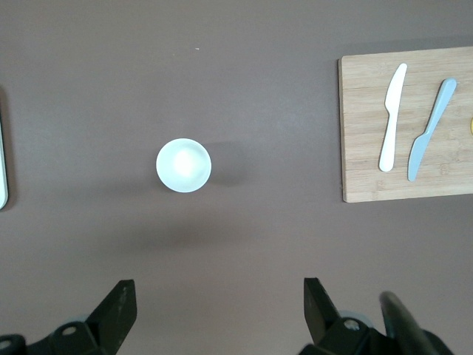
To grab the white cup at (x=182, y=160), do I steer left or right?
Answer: For the white cup at (x=182, y=160), it's left.
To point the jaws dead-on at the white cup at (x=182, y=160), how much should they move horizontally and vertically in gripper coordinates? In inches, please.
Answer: Shift 2.8 in to the left and 2.2 in up.
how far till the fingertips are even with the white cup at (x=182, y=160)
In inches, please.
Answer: Approx. 11.1 in.
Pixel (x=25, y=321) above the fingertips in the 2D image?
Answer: No.
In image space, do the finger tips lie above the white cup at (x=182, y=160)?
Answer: No.
